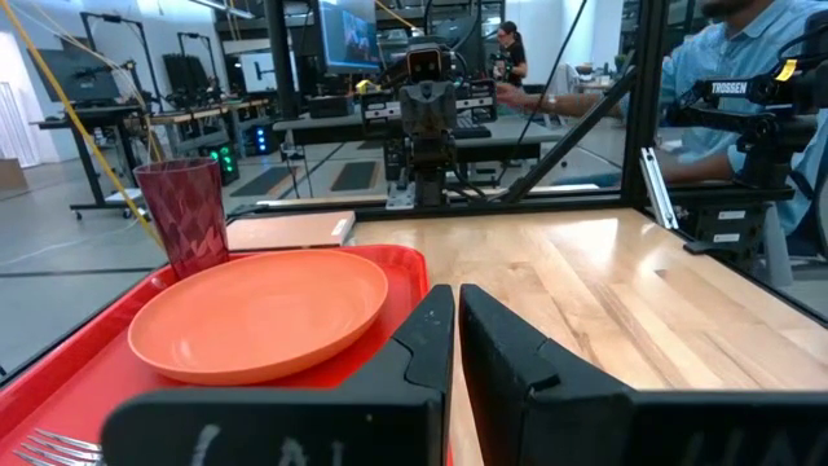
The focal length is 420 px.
For a person standing where the camera is and facing the same way, which hand, right or left, is nearer to the plate at x=249, y=322? -> left
Would a person facing the camera need to reach to their right to get the cup? -> yes
Nudging the cup so it sits further from the image's vertical centre line means moving it which way, left or right? -> left
